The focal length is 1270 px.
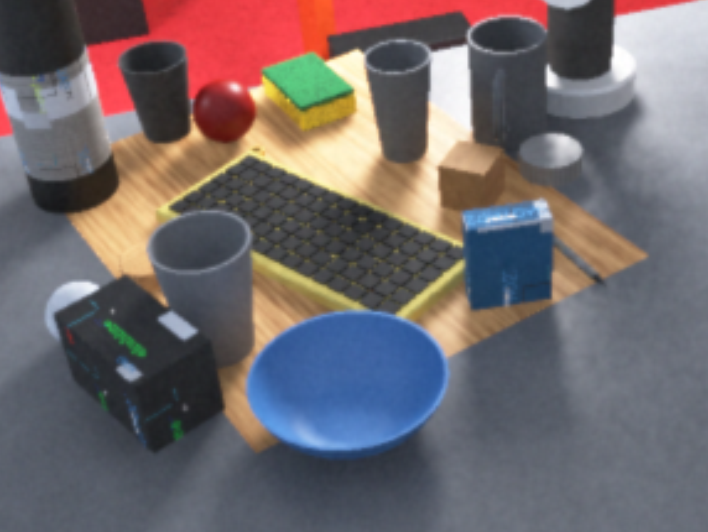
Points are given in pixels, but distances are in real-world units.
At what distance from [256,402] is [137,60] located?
513mm

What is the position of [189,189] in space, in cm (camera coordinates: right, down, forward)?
(-16.5, -7.7, 127.6)

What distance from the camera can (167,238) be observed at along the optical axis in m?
1.040

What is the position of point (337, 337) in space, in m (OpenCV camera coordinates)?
(-0.013, 0.059, 1.036)

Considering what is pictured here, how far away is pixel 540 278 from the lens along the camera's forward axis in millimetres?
1073

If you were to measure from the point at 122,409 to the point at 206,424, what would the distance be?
6.7 centimetres

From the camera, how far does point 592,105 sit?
1296 millimetres

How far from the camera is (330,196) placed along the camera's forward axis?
1213mm

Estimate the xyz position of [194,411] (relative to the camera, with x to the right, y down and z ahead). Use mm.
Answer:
(-125, 115, 997)

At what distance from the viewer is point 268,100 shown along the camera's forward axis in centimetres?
140.1

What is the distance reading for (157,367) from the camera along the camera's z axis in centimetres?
95.6

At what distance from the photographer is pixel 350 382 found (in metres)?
1.025

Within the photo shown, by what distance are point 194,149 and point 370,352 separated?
401 mm

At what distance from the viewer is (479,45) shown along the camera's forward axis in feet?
4.181

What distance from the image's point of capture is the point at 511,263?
1059mm
